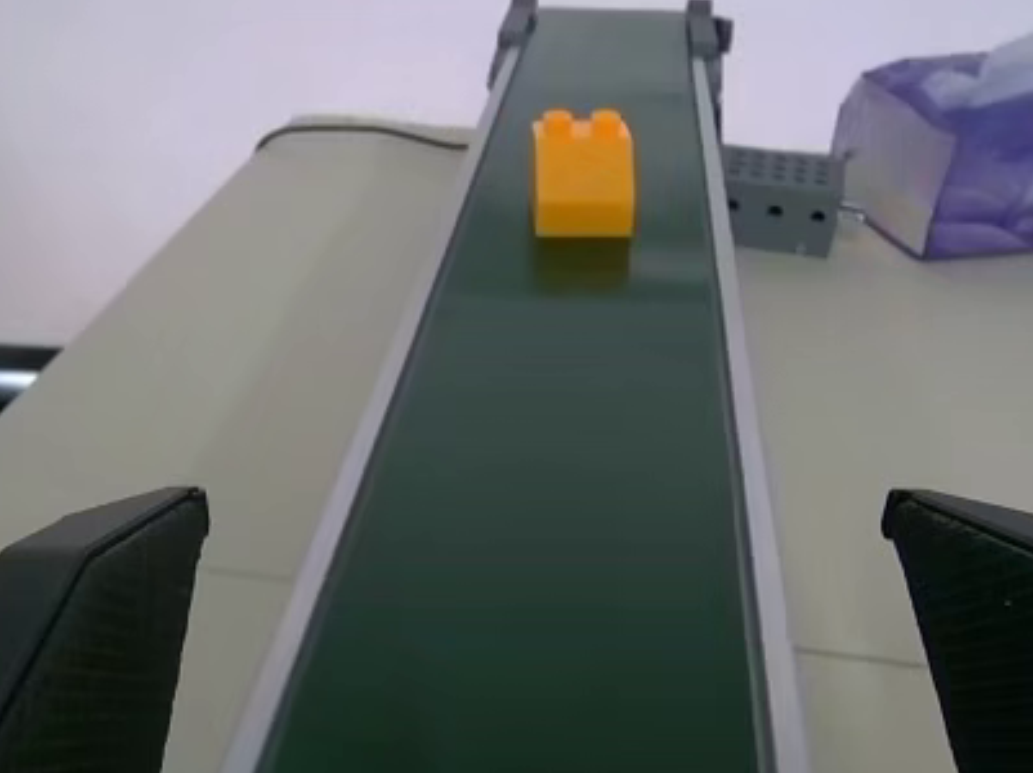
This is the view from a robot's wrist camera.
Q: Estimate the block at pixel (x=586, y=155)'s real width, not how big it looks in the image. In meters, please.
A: 0.029m
